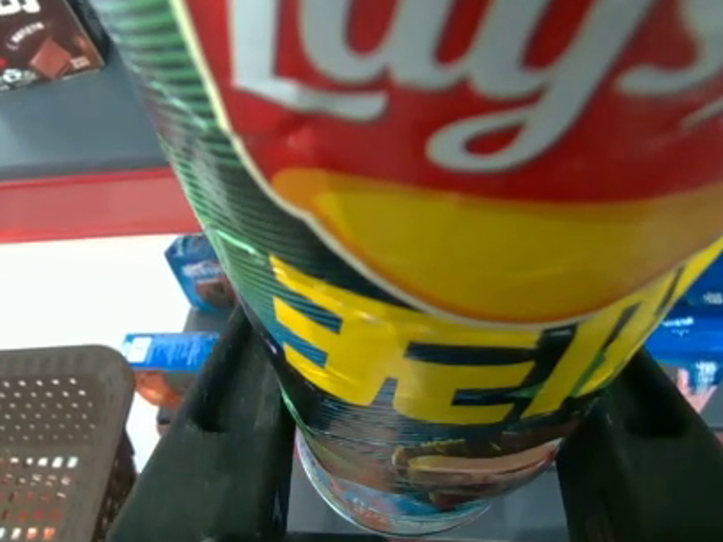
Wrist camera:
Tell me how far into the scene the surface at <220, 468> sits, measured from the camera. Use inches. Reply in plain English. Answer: The camera sees the surface at <220, 468> at a depth of 2.9 inches.
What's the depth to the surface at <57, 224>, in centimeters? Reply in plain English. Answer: From the lens, the surface at <57, 224> is about 35.2 centimeters away.
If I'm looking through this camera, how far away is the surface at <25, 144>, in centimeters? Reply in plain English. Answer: The surface at <25, 144> lies at roughly 34.9 centimeters from the camera.
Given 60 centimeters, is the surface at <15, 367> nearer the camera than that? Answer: yes
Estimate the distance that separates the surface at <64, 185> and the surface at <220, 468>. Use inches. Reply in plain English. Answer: The 3D distance between the surface at <64, 185> and the surface at <220, 468> comes to 12.3 inches.
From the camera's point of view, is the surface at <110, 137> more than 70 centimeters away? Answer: no
